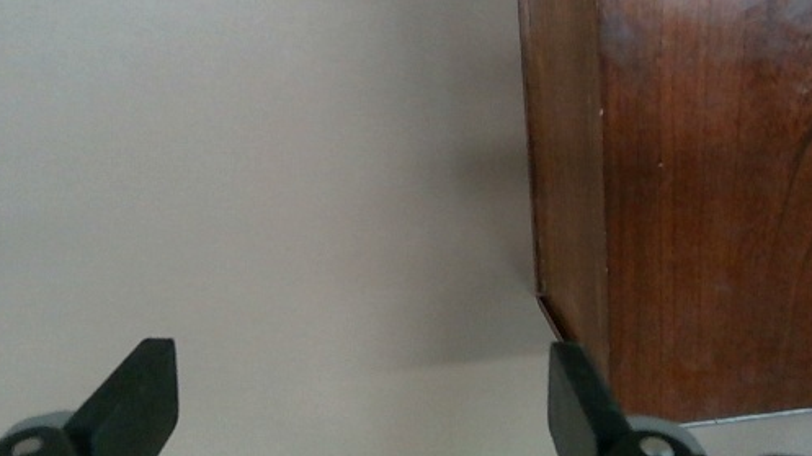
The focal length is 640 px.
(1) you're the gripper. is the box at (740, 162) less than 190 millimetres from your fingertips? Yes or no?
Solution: no
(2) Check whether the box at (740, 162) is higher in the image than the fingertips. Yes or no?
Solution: yes
